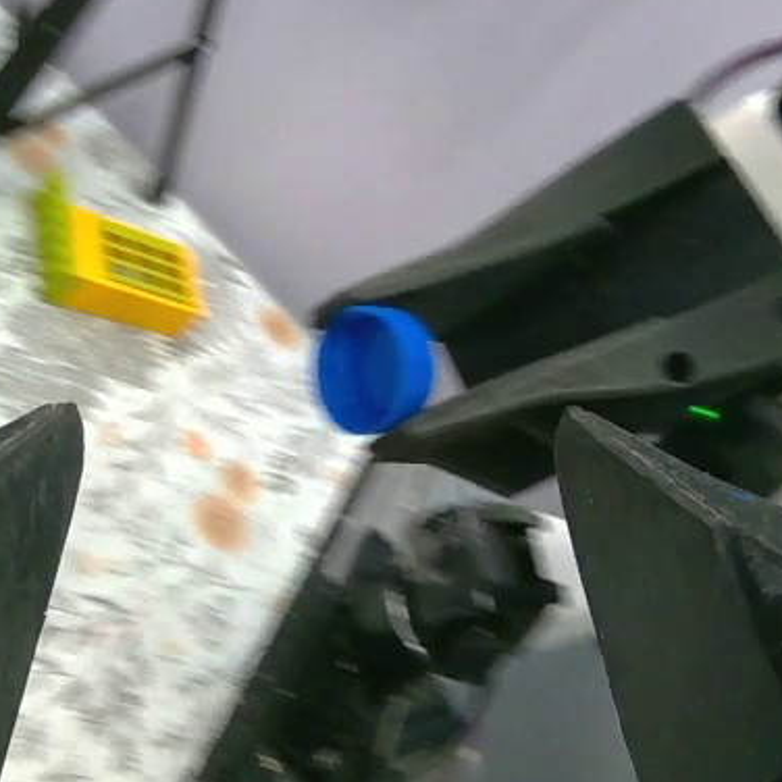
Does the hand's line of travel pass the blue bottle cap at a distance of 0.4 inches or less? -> No
